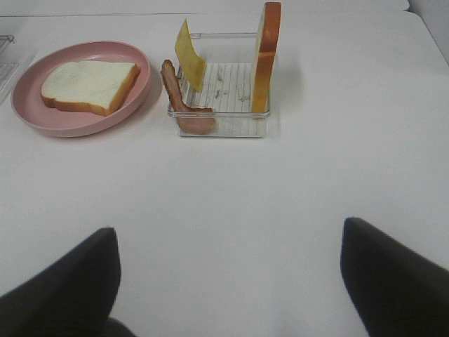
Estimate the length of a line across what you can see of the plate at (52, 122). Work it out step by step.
Physical size ≈ 20.0 cm
Edge pixels: (15, 111), (149, 67)
Apparent size = √((149 - 15)² + (111 - 67)²) = 141 px
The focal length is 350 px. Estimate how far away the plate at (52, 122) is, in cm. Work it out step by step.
Depth = focal length × physical size / apparent size = 350 × 20.0 / 141 = 49.6 cm
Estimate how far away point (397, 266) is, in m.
0.086
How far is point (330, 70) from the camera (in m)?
0.562
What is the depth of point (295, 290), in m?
0.341
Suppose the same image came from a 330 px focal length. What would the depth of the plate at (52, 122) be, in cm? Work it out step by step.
Depth = focal length × physical size / apparent size = 330 × 20.0 / 141 = 46.8 cm
